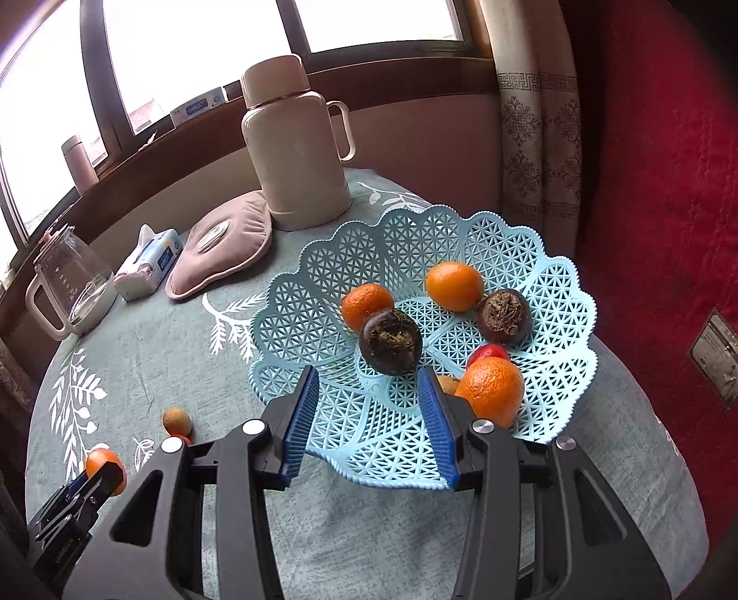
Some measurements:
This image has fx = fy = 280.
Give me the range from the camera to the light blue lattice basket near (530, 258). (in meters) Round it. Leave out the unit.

0.19

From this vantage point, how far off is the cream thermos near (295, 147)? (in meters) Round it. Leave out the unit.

0.31

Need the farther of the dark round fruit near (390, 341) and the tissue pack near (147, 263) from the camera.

tissue pack

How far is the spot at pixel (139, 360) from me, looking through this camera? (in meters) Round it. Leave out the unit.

0.25

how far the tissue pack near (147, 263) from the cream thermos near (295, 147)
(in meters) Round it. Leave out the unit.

0.29

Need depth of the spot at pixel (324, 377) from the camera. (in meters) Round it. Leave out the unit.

0.19

